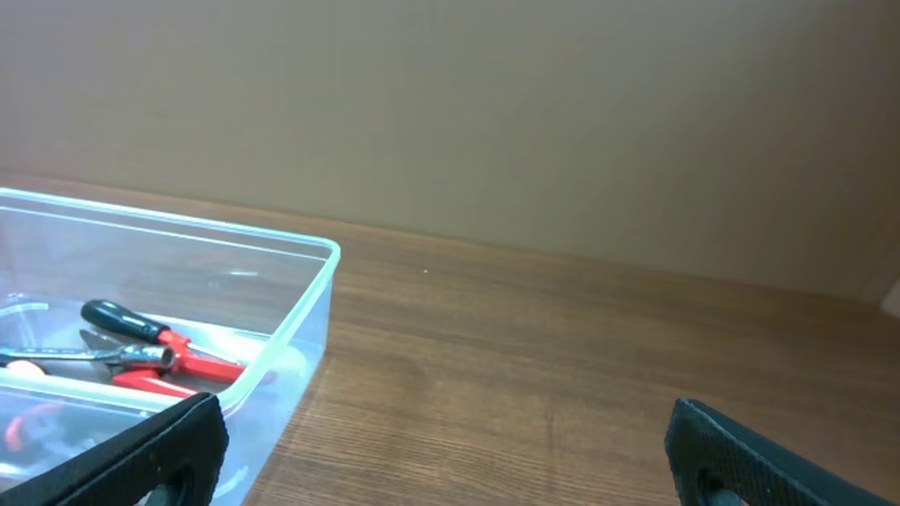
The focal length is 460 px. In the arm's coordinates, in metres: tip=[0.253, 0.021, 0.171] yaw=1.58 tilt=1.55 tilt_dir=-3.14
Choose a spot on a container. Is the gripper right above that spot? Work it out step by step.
Container: at (229, 280)
Where the gripper would land: below the picture
Gap right in the picture ≈ -0.167 m
Gap up in the picture ≈ 0.263 m
Picture right, in the arm's axes = (cos(yaw), sin(yaw)) = (cos(1.58), sin(1.58)) = (-0.009, 1.000)
Picture up, in the arm's axes = (-sin(yaw), cos(yaw)) = (-1.000, -0.009)
Move = gap right · picture right + gap up · picture up = -0.167 · (-0.009, 1.000) + 0.263 · (-1.000, -0.009) = (-0.261, -0.169) m
Goal = tip + move = (0.253, 0.021) + (-0.261, -0.169) = (-0.008, -0.148) m
Length of the move = √((-0.261)² + (-0.169)²) = 0.311 m
Lined up (within 0.02 m)? 0.311 ≥ 0.02, so no
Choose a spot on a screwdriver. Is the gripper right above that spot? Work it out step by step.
Screwdriver: at (104, 314)
Where the gripper would land: below the picture
Gap right in the picture ≈ -0.263 m
Gap up in the picture ≈ 0.241 m
Picture right, in the arm's axes = (cos(yaw), sin(yaw)) = (cos(1.58), sin(1.58)) = (-0.009, 1.000)
Picture up, in the arm's axes = (-sin(yaw), cos(yaw)) = (-1.000, -0.009)
Move = gap right · picture right + gap up · picture up = -0.263 · (-0.009, 1.000) + 0.241 · (-1.000, -0.009) = (-0.239, -0.265) m
Goal = tip + move = (0.253, 0.021) + (-0.239, -0.265) = (0.014, -0.244) m
Length of the move = √((-0.239)² + (-0.265)²) = 0.357 m
Lined up (within 0.02 m)? 0.357 ≥ 0.02, so no
